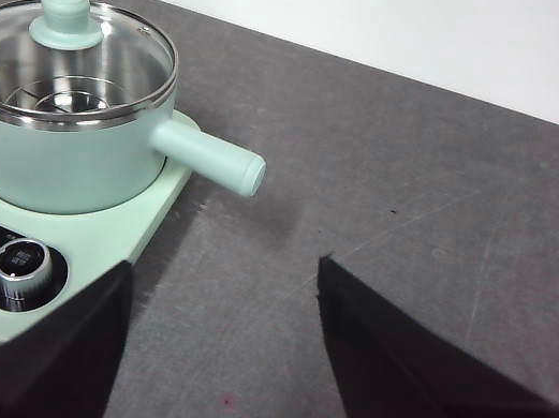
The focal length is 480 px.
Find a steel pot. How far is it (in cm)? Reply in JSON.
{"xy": [67, 80], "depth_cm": 40.3}
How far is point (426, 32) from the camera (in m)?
0.671
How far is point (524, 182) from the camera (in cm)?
56.4
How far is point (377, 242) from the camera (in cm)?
45.7
